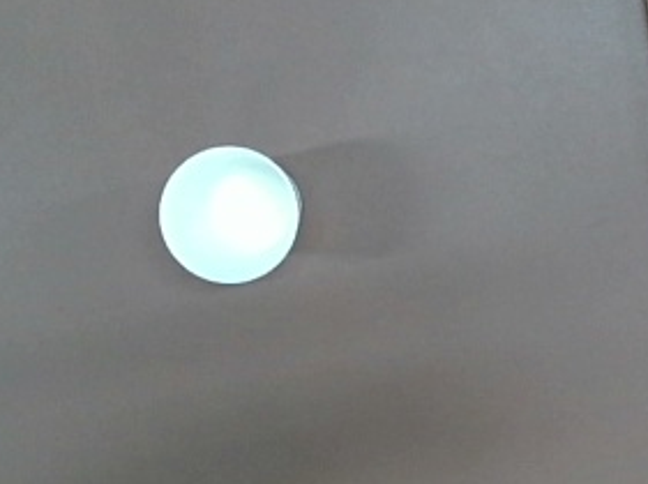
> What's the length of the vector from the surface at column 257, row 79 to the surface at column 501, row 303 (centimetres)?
21.1
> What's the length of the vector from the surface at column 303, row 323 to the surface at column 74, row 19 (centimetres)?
23.9
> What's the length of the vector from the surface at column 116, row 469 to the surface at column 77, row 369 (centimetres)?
7.1
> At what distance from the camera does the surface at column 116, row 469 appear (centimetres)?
62.4
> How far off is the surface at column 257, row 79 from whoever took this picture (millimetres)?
581
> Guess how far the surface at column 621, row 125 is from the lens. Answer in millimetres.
545
